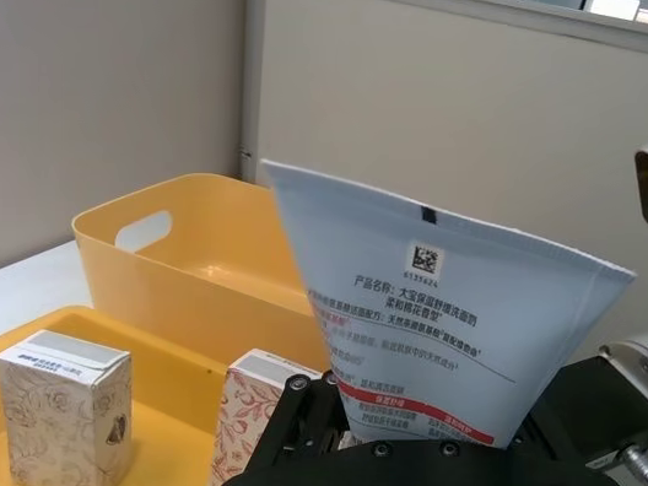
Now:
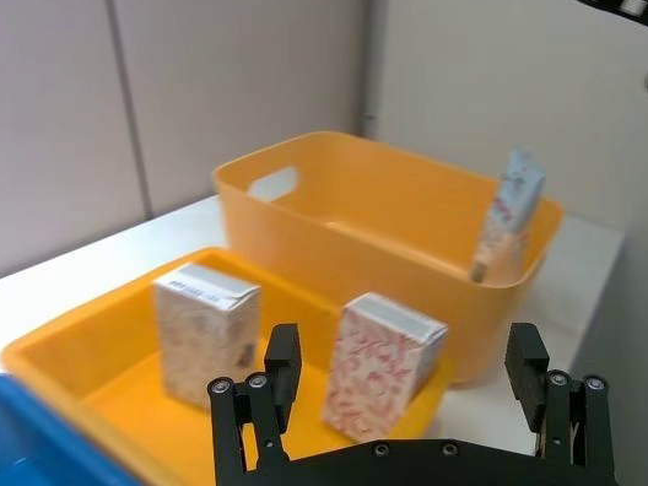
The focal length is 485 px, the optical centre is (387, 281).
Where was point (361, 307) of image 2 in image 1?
[247, 367]
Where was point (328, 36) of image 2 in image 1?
[199, 73]
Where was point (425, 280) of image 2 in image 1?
[311, 331]
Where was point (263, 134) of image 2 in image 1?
[129, 173]
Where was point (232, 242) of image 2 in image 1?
[95, 298]
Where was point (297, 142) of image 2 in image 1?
[169, 186]
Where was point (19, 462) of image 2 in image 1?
out of view
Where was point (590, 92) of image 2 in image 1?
[457, 139]
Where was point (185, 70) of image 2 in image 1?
[32, 105]
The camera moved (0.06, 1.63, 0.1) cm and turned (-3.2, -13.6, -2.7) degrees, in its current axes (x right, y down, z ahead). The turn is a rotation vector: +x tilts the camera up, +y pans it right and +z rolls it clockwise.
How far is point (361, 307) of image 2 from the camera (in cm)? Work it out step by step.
Match in image 1: (247, 367)
Lens distortion: small
With the camera's turn undone = (247, 367) rotated by (3.2, 13.6, 2.7) degrees = (363, 333)
Shift in y = 333 - 307 = 26 px
Pixels from centre = 333 - 281 = 52 px
Depth = (focal length * move down - pixels from centre * move ahead) / shift = (485 * 1.63 - 52 * 0.1) / 26 = (790.55 - 5.2) / 26 = 785.35 / 26 = 30.2 cm
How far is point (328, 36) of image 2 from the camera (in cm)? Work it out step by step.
Match in image 1: (199, 73)
Lens distortion: small
With the camera's turn undone = (199, 73) rotated by (3.2, 13.6, 2.7) degrees = (329, 48)
Shift in y = 48 - 36 = 12 px
Pixels from centre = 48 - 281 = -233 px
Depth = (focal length * move down - pixels from centre * move ahead) / shift = (485 * 1.63 - (-233) * 0.1) / 12 = (790.55 - (-23.3)) / 12 = 813.85 / 12 = 67.8 cm
